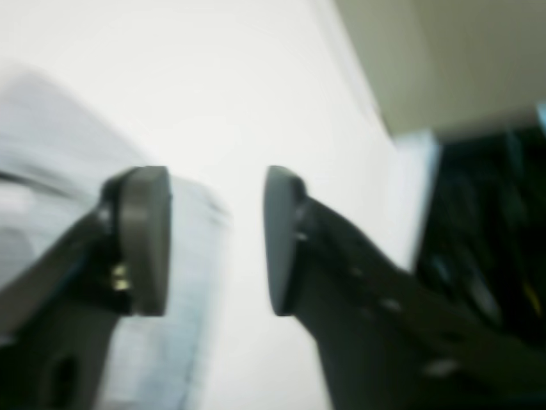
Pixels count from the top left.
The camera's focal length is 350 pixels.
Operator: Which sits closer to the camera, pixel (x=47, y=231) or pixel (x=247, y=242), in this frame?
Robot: pixel (x=47, y=231)
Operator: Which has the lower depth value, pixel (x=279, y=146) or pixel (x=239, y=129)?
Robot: pixel (x=239, y=129)
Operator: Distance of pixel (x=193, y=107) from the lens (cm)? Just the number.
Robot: 28.5
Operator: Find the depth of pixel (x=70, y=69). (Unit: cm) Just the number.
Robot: 20.9
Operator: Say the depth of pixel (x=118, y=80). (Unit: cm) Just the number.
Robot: 23.3
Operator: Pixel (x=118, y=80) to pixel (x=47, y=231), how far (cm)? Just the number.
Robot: 11.2
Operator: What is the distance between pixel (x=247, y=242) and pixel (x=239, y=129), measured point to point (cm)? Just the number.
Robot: 10.6
